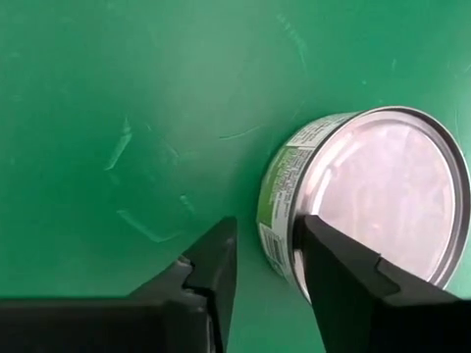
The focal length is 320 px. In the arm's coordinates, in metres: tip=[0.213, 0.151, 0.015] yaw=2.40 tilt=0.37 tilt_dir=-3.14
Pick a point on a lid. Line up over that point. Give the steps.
Lid: pixel (323, 212)
Spot straight below the gripper: (274, 230)
Gap right in the picture ~ 0.012 m
Gap up in the picture ~ 0.007 m
Picture right, in the arm's axes = (cos(yaw), sin(yaw)) = (cos(2.40), sin(2.40)) = (-0.737, 0.675)
Picture up, in the arm's axes = (-sin(yaw), cos(yaw)) = (-0.675, -0.737)
Move = gap right * picture right + gap up * picture up = 0.012 * (-0.737, 0.675) + 0.007 * (-0.675, -0.737) = (-0.014, 0.003) m
New position = tip + move = (0.213, 0.151) + (-0.014, 0.003) = (0.199, 0.154) m
Length of the move = sqrt((-0.014)**2 + 0.003**2) = 0.014 m
Lined up before the move (within 0.02 m)? 0.014 < 0.02, so yes
